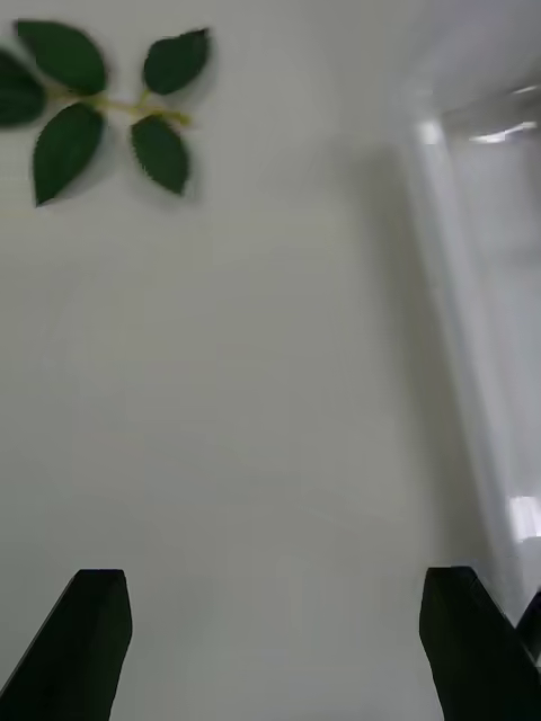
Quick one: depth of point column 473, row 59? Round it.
9 inches
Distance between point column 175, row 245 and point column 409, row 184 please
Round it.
5 inches
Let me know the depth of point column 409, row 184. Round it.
9 inches
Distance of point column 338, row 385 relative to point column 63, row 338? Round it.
6 inches
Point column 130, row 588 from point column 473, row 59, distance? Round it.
14 inches
